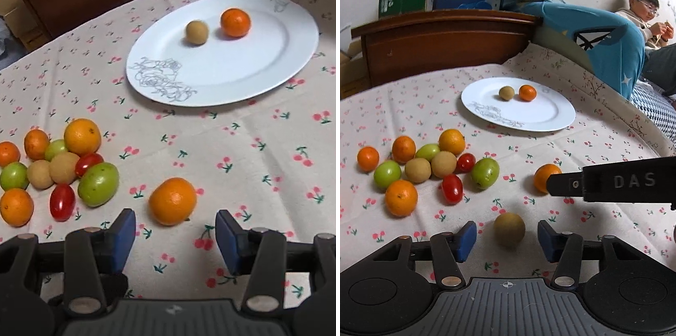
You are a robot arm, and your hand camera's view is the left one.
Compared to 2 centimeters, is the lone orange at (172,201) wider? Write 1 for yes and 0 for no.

1

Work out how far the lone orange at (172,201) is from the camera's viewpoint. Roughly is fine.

18 centimeters

